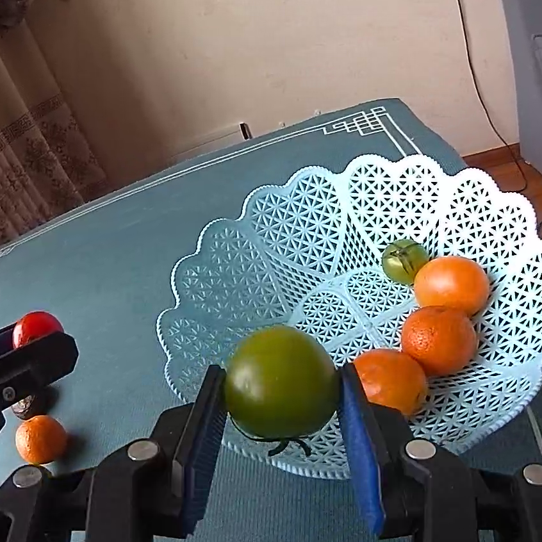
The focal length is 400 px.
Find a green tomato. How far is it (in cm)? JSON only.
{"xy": [283, 379], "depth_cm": 10.1}
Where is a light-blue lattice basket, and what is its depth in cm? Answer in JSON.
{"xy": [301, 255], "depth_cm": 27.4}
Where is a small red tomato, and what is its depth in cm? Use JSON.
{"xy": [34, 325], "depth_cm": 14.0}
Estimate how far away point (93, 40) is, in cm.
110.7
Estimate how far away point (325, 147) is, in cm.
43.4
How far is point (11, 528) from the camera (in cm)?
4.7
